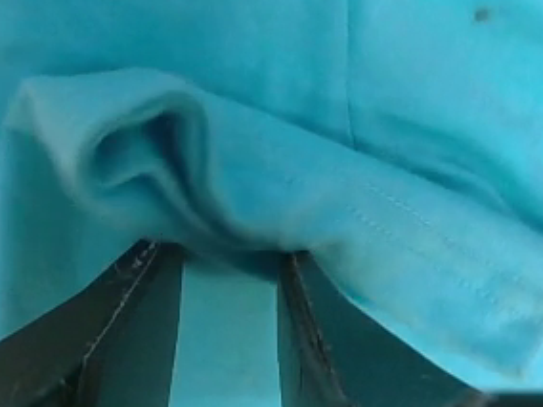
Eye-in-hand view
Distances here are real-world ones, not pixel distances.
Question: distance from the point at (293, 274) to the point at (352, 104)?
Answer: 4.9 cm

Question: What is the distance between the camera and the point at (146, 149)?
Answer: 13.0 cm

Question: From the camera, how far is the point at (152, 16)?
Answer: 13.5 cm

